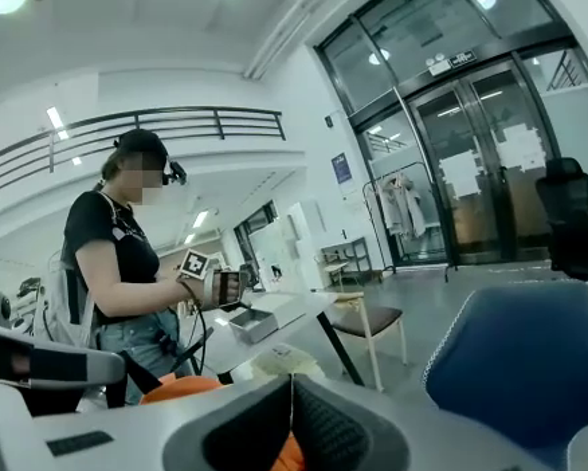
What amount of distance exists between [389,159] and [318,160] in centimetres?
123.2

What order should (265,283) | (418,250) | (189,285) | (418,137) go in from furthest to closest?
1. (265,283)
2. (418,250)
3. (418,137)
4. (189,285)

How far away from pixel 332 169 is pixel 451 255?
2.317m

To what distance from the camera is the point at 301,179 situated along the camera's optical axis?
411.3 cm

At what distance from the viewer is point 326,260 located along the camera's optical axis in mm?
3697

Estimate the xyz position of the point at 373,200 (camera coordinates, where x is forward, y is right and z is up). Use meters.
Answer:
(3.191, 1.274, 0.588)

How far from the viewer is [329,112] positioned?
3265 mm

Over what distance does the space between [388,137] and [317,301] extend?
310.6 cm

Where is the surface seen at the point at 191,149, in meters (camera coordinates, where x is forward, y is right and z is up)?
(2.763, -1.467, 1.290)

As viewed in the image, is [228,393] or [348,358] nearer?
[228,393]

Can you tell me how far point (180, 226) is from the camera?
15.717 ft

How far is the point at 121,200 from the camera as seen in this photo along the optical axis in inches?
21.91

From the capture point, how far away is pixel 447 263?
8.174 ft

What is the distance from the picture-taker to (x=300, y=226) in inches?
152.37

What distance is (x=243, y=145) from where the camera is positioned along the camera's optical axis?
3.249 m

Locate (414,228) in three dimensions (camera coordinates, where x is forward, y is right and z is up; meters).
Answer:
(2.372, 1.507, 0.129)

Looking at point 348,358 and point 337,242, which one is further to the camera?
point 337,242

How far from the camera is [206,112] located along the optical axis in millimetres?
3206

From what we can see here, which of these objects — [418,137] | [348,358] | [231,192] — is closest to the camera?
[348,358]

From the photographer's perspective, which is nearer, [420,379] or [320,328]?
[420,379]

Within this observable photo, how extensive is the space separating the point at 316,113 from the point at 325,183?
1.265 m

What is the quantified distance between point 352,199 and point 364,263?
108.9 cm

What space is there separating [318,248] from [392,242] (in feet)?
4.233
